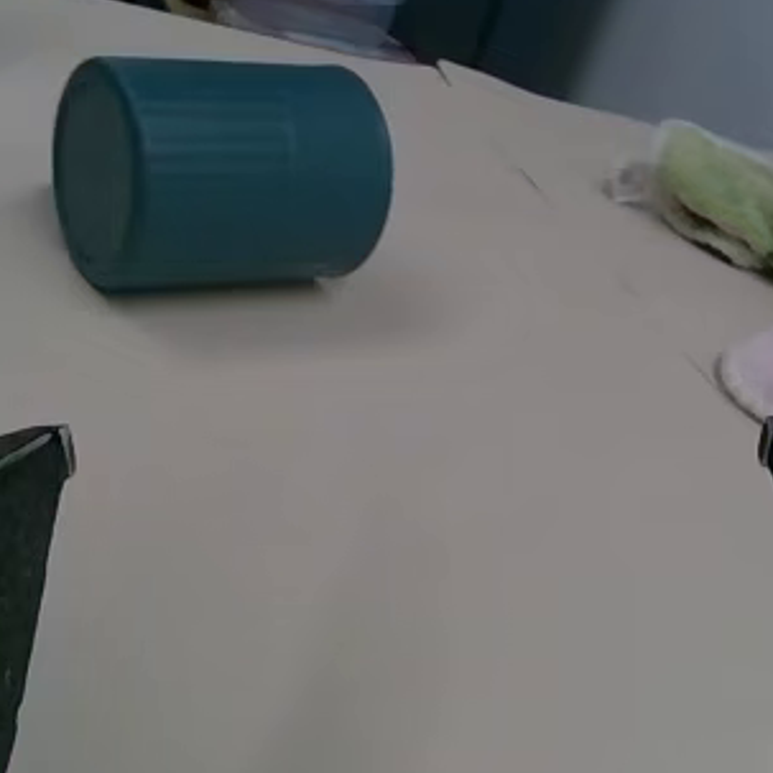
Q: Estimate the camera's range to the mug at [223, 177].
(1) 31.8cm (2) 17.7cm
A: 1
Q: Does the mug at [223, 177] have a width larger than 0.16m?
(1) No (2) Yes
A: 1
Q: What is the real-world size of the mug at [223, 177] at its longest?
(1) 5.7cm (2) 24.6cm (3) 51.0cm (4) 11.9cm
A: 4
